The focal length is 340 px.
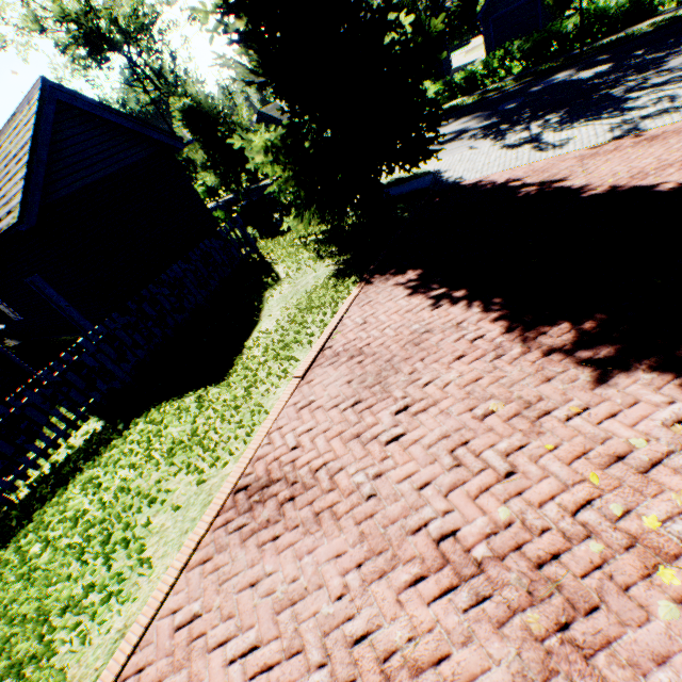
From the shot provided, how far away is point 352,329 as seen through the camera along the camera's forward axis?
623 centimetres

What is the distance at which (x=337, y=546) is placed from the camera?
321 cm

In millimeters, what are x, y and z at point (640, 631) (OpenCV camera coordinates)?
(1830, 1771, 2080)

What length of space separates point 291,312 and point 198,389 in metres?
2.61

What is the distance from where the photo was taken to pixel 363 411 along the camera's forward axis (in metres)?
4.43

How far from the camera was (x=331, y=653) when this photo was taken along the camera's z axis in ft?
8.53

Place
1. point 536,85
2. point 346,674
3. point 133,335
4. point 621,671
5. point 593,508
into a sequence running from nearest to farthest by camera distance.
point 621,671 < point 346,674 < point 593,508 < point 133,335 < point 536,85

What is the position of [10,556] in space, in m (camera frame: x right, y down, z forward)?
(-4.68, 3.05, 4.82)

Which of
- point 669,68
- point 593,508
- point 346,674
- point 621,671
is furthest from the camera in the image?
point 669,68

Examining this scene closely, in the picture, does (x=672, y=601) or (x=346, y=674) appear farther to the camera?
(x=346, y=674)

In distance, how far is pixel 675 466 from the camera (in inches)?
104

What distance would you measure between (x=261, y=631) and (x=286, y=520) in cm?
92

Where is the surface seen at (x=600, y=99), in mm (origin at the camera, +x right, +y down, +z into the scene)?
(9292, -8643, 12211)

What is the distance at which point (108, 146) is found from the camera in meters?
9.91

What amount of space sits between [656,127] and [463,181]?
5.00 m

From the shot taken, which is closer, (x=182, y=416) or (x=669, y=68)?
(x=182, y=416)

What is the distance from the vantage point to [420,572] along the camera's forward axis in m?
2.78

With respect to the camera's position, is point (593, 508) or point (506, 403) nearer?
point (593, 508)

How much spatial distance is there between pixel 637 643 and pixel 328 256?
30.9ft

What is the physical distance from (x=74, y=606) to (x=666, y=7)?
32.4 metres

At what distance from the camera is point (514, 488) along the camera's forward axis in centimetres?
299

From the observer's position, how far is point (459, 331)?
16.4 feet

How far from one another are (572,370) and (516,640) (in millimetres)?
2600
